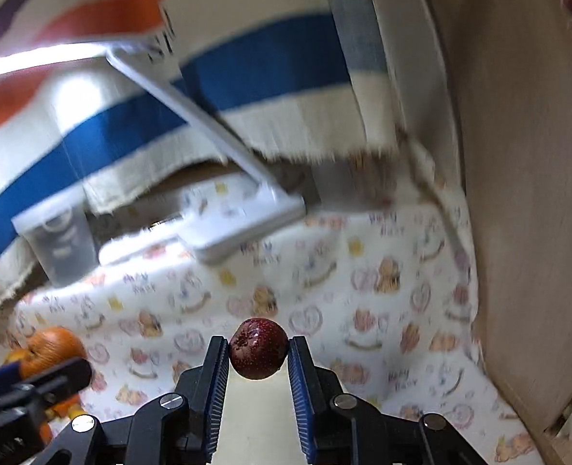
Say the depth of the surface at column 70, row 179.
30.1 centimetres or so.
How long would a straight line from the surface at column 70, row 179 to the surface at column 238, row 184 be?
roughly 22.4 centimetres
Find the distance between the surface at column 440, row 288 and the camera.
About 30.0 centimetres.
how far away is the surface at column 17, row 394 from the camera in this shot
Depth: 7.4 centimetres.
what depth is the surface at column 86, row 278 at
Somewhere near 29.1 centimetres.
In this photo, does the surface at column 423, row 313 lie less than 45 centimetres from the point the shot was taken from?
yes
